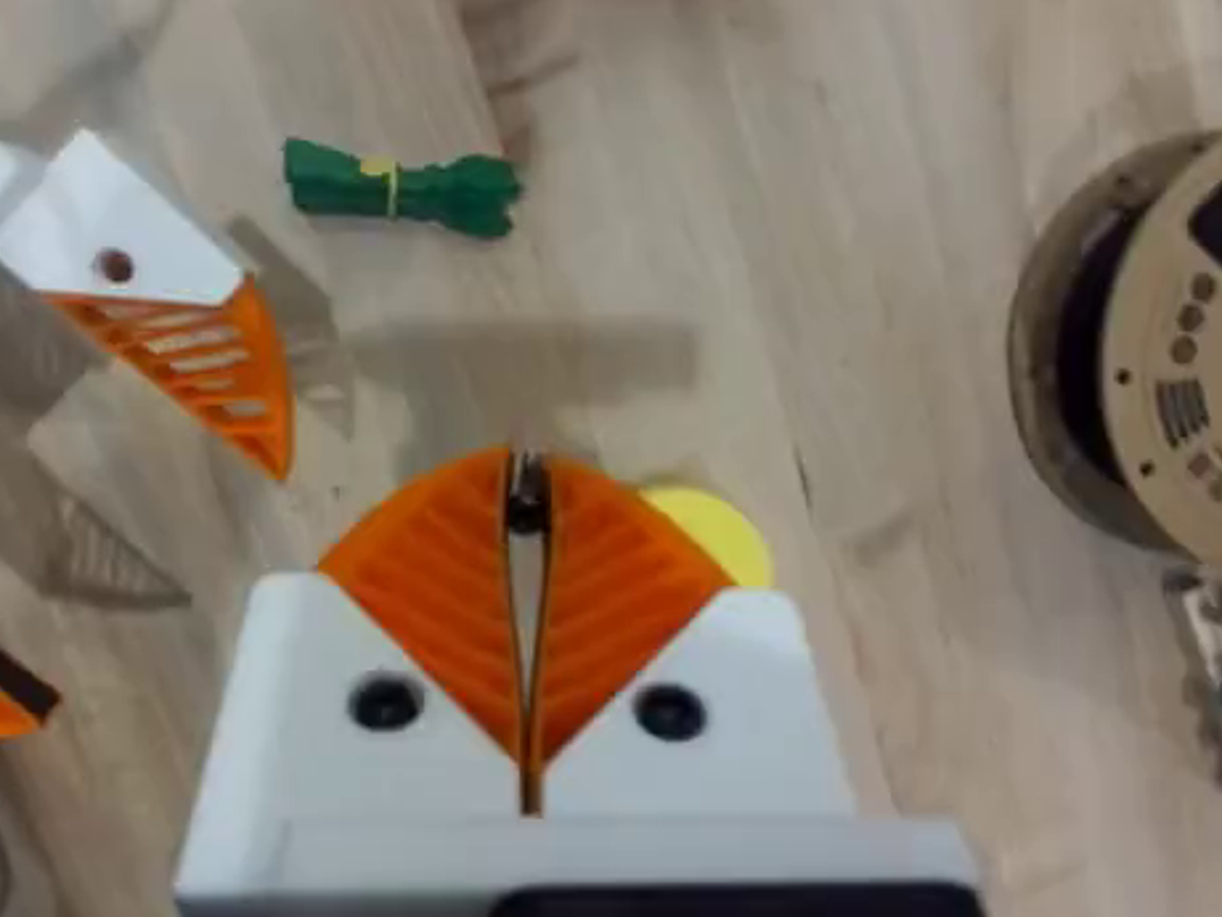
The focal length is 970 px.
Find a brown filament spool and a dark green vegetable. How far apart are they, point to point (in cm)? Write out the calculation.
Brown filament spool: pixel (1204, 308), depth ≈ 40.2 cm
Dark green vegetable: pixel (401, 186), depth ≈ 40.6 cm
Offset in the image plane ≈ 33.8 cm
Depth offset = 40.6 - 40.2 = 0.4 cm
Distance = sqrt(offset in the image plane^2 + depth offset^2) = sqrt(33.8^2 + 0.4^2) = 33.8 cm
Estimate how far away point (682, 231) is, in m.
0.443
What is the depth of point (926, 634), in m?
0.479
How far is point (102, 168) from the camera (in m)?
0.239
